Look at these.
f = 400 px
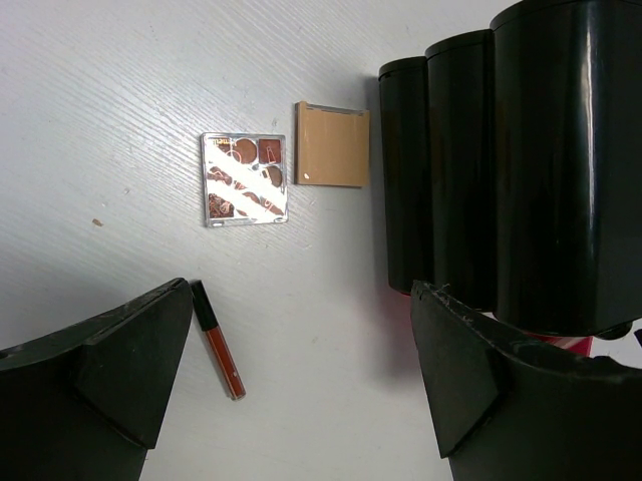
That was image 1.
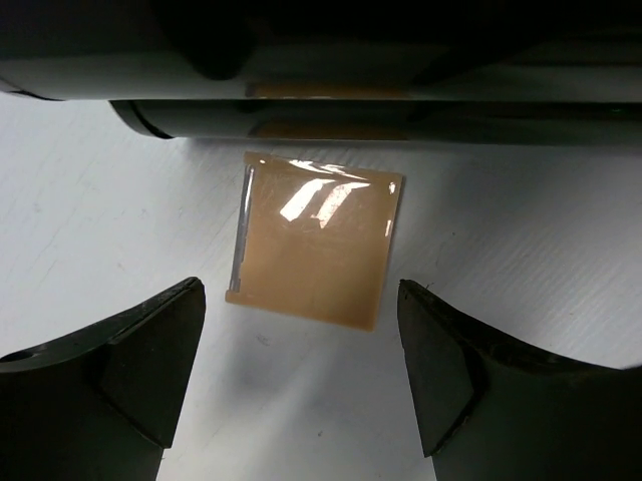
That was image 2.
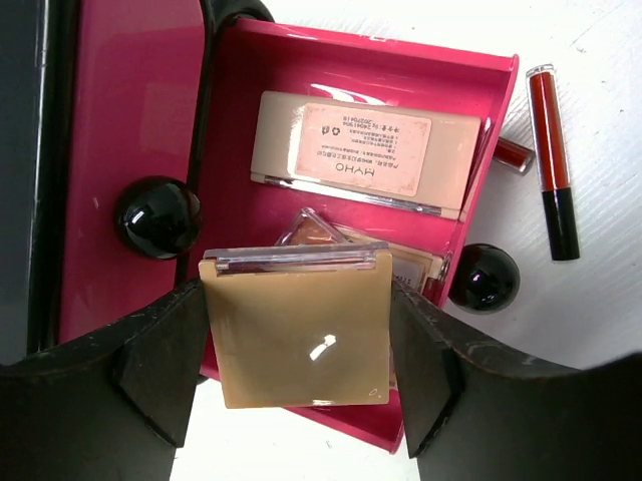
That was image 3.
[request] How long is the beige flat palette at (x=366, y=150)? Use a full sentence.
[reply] The overall length of the beige flat palette at (x=366, y=150) works out to 10.5 cm.
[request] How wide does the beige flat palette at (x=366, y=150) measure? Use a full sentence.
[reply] The estimated width of the beige flat palette at (x=366, y=150) is 4.2 cm.
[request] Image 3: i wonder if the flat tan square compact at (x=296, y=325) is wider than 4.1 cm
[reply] Yep
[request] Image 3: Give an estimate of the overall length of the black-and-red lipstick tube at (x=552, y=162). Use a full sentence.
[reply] Lengthwise, the black-and-red lipstick tube at (x=552, y=162) comes in at around 10.3 cm.
